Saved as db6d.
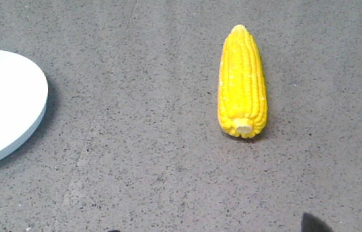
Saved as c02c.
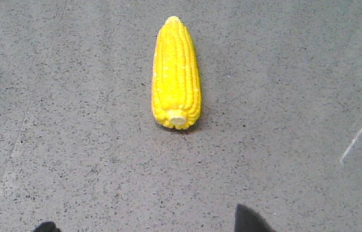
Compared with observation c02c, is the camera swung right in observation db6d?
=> No
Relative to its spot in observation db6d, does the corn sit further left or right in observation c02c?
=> Left
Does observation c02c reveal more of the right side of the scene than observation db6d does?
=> Yes
